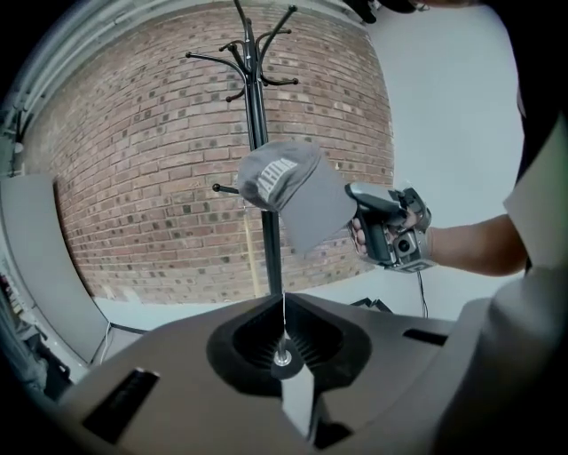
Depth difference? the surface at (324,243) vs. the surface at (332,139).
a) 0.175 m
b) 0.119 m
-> a)
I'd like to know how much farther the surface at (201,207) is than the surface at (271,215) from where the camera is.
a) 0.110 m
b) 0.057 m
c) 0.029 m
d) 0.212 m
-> d)
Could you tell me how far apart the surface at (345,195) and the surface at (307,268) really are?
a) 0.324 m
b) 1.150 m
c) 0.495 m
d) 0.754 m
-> d)
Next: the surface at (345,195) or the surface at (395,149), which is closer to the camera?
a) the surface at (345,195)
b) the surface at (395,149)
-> a)
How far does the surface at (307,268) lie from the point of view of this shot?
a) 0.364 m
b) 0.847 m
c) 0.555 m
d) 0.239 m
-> b)
